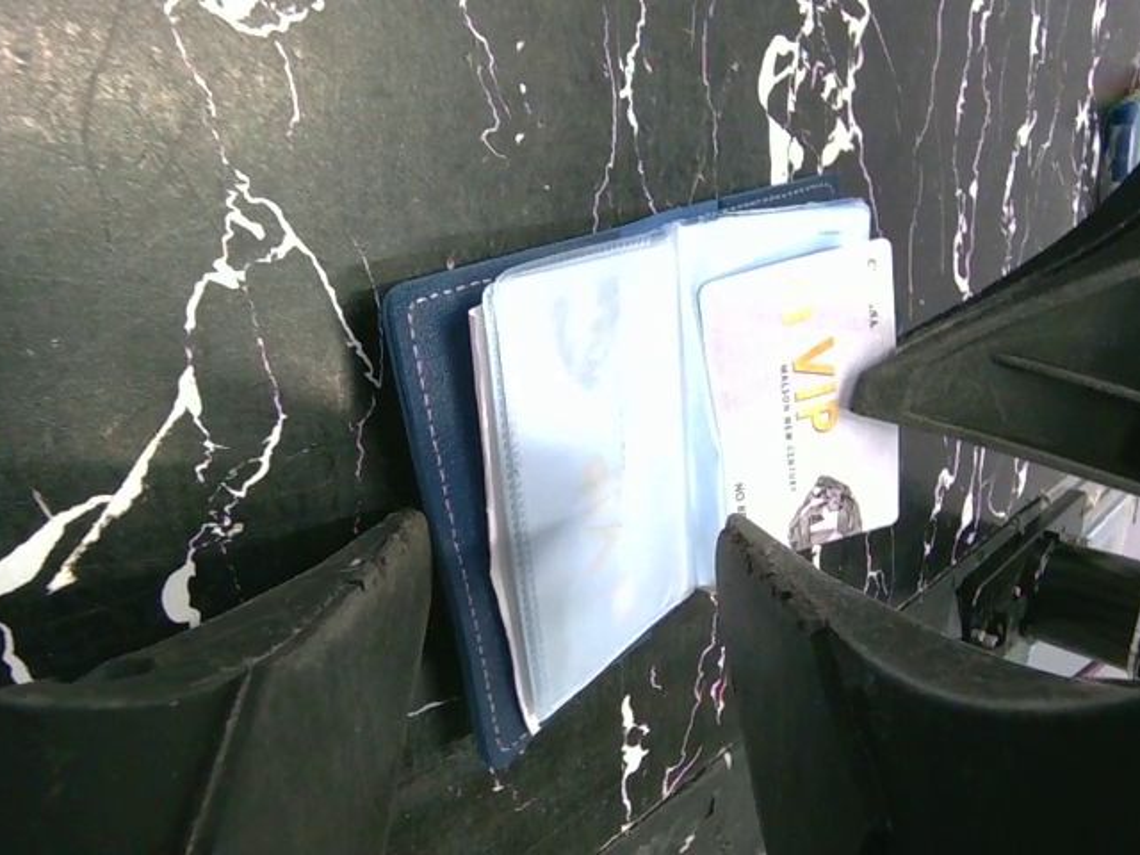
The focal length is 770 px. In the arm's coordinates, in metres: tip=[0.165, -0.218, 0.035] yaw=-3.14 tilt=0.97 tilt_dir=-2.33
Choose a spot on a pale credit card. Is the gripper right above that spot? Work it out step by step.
Pale credit card: at (798, 316)
Spot straight below the gripper: (540, 515)
Offset right in the image ≈ 0.081 m
Offset up in the image ≈ 0.036 m
Image right, in the arm's axes = (cos(yaw), sin(yaw)) = (cos(-3.14), sin(-3.14)) = (-1.000, -0.002)
Image up, in the arm's axes = (-sin(yaw), cos(yaw)) = (0.002, -1.000)
Move = offset right × image right + offset up × image up = 0.081 × (-1.000, -0.002) + 0.036 × (0.002, -1.000) = (-0.081, -0.036) m
New position = tip + move = (0.165, -0.218) + (-0.081, -0.036) = (0.084, -0.254) m
Distance to move = √((-0.081)² + (-0.036)²) = 0.089 m
Lined up (within 0.02 m)? 0.089 ≥ 0.02, so no
